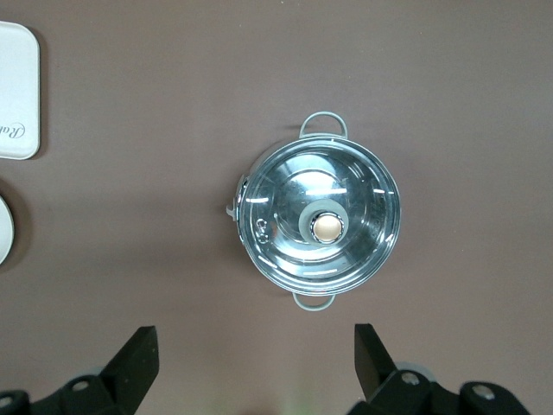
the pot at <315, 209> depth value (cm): 46.0
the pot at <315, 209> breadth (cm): 24.9
